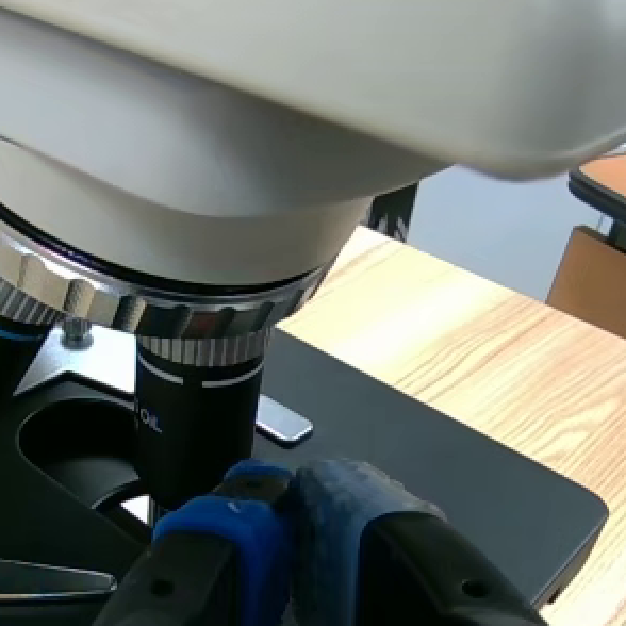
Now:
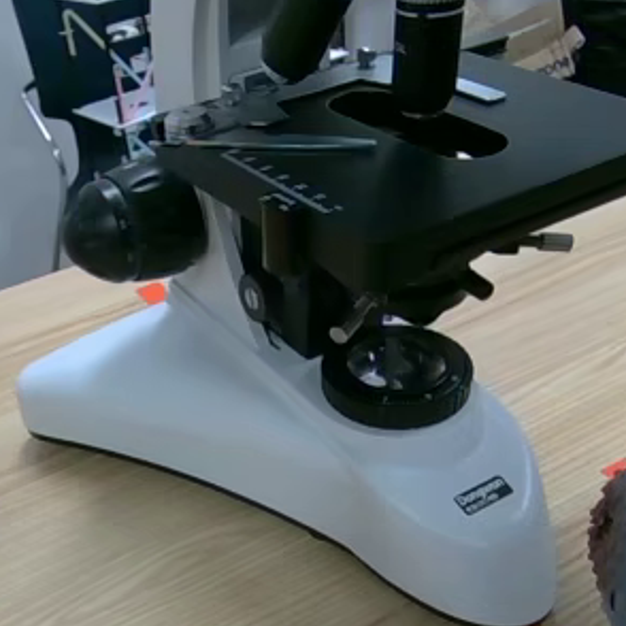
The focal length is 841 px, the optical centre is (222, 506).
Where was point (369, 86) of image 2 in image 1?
[90, 389]
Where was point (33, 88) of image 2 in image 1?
out of view
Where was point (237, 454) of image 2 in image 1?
out of view
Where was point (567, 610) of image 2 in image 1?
out of view
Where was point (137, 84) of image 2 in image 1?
out of view
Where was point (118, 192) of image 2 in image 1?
out of view
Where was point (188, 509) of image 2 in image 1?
out of view
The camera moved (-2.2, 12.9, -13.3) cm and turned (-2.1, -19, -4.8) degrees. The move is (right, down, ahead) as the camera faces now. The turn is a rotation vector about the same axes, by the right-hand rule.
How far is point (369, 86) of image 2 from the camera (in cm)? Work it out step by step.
In image 1: (90, 389)
Lens distortion: small
Without the rotation = (90, 389) rotated by (2.1, 19, 4.8) degrees = (383, 358)
Shift in y = 358 − 86 = 272 px
Pixels from centre = 358 − 506 = -148 px
Depth = (focal length × move down − pixels from centre × move ahead) ÷ shift = (841 × 12.9 − (-148) × (-13.3)) ÷ 272 = (10848.9 − 1968.4) ÷ 272 = 8880.5 ÷ 272 = 32.6 cm
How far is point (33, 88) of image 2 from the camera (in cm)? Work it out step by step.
In image 1: out of view, so can't triangulate
Depth by eye ≈ 141.2 cm
